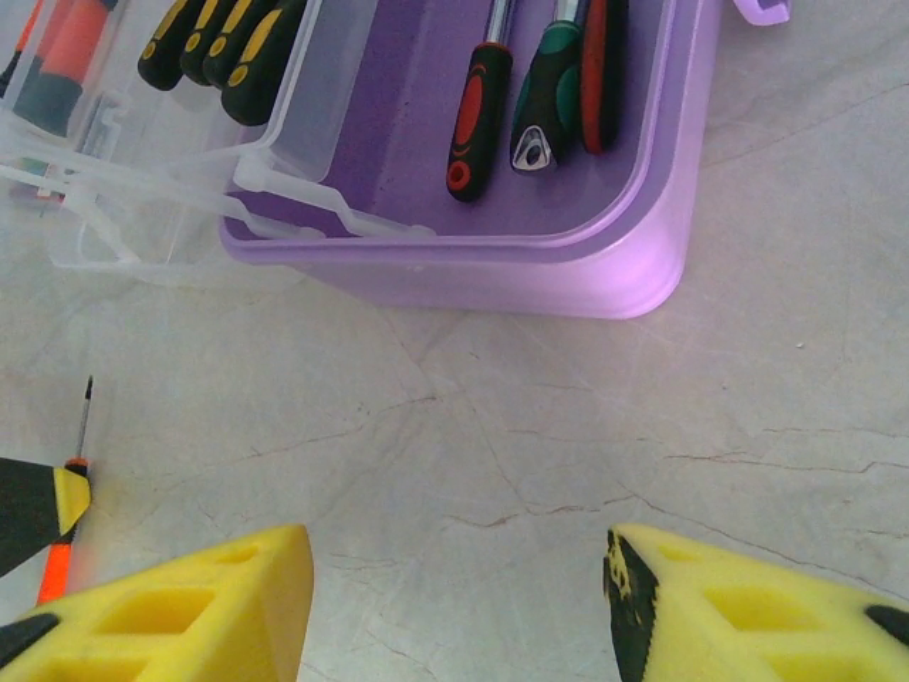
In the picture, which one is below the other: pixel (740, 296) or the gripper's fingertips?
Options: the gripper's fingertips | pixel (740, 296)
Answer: the gripper's fingertips
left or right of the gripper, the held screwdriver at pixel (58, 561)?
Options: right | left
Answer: left
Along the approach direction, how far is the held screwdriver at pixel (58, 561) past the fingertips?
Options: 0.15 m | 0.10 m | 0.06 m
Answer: 0.15 m
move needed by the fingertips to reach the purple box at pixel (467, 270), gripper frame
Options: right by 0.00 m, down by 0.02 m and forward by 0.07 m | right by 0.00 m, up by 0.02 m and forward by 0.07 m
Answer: right by 0.00 m, up by 0.02 m and forward by 0.07 m
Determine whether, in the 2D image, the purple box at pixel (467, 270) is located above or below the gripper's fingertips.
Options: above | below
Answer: above
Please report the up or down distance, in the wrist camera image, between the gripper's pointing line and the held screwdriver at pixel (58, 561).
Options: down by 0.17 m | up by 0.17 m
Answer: down by 0.17 m
